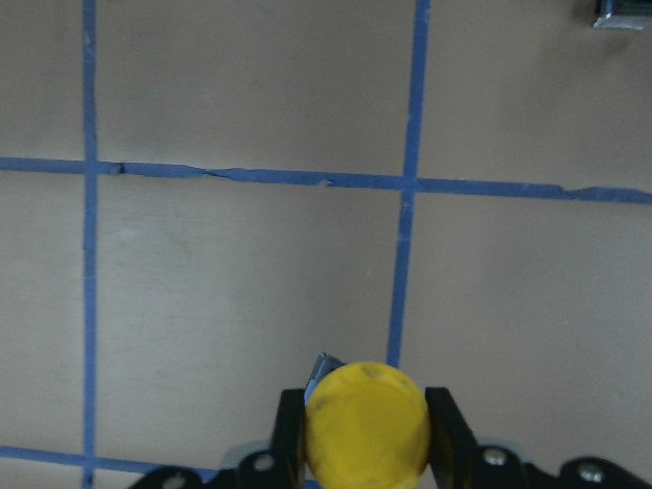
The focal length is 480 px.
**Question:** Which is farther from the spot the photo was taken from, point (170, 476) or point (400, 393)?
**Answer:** Point (400, 393)

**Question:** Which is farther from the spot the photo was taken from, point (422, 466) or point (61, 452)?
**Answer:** Point (61, 452)

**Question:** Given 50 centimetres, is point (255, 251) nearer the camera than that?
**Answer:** Yep

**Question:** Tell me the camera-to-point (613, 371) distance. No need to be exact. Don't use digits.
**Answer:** Thirty-five centimetres

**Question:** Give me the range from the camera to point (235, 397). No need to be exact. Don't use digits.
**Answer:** Thirty-eight centimetres

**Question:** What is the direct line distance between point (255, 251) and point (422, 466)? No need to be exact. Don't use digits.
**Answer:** Twenty-four centimetres

